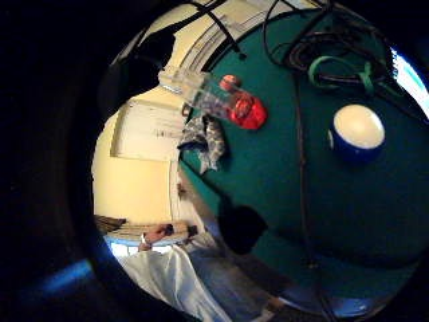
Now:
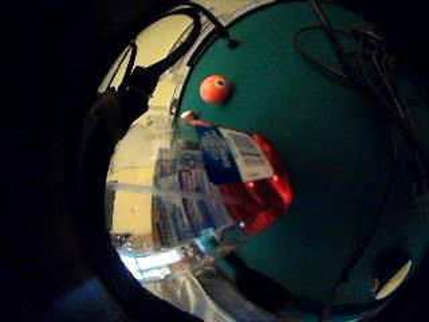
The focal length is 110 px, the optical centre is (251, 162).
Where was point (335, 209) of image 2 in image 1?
[285, 116]
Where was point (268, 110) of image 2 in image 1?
[255, 88]
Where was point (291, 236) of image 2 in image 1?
[265, 145]
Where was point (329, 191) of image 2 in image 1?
[280, 109]
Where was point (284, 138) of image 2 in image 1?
[260, 96]
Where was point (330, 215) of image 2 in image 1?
[283, 120]
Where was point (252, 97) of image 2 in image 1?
[249, 84]
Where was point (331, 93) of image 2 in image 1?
[280, 72]
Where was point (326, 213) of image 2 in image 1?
[281, 120]
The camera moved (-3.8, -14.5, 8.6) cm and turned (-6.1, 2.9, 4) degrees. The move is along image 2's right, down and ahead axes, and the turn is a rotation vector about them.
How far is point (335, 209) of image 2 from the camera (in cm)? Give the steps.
Same point in image 1: (285, 116)
Lens distortion: too large to triangulate
Estimated depth ≈ 7.8 cm
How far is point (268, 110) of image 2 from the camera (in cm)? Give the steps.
Same point in image 1: (255, 88)
Lens distortion: too large to triangulate
Estimated depth ≈ 12.8 cm
